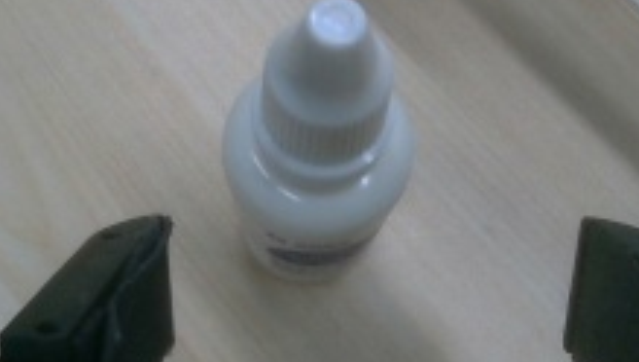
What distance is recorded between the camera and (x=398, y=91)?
0.514ft

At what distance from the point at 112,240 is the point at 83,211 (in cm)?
6.2

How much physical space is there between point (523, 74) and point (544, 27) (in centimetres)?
1.5

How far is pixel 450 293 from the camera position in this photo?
14.3 centimetres

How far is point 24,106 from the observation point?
0.15 m

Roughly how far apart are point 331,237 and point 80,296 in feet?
0.14

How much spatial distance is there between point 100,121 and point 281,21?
0.05m

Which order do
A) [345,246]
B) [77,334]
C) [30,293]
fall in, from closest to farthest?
1. [77,334]
2. [345,246]
3. [30,293]

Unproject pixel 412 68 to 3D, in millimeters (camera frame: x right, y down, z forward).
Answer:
(23, -28, 159)

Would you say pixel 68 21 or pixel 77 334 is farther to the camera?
pixel 68 21

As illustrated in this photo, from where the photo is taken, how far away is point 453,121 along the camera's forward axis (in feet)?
0.51

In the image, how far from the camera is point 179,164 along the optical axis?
14.7 cm

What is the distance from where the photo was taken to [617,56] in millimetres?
164

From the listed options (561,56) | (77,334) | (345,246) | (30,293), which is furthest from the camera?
(561,56)

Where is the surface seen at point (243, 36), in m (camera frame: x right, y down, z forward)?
(-0.019, -0.035, 0.158)

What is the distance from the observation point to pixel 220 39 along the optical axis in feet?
0.52

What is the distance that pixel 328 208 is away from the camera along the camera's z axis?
9.4 cm

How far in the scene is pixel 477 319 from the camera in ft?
0.47

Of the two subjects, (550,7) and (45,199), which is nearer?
(45,199)

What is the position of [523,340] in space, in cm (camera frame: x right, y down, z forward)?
(4.6, 3.6, 14.1)

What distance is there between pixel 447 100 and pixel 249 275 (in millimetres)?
64

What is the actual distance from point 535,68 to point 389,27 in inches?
1.50

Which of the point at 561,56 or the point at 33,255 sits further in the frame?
the point at 561,56
